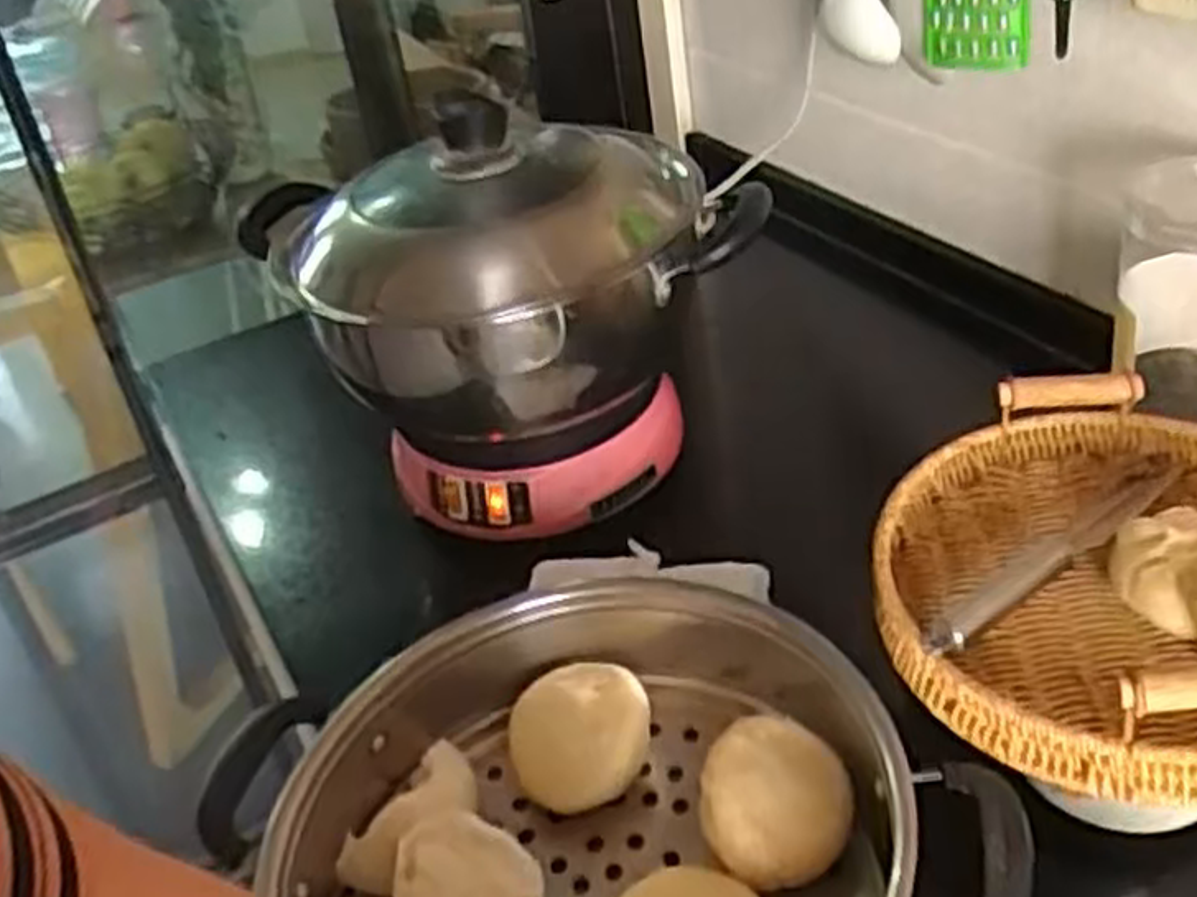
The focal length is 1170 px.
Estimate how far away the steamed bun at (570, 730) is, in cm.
59.5
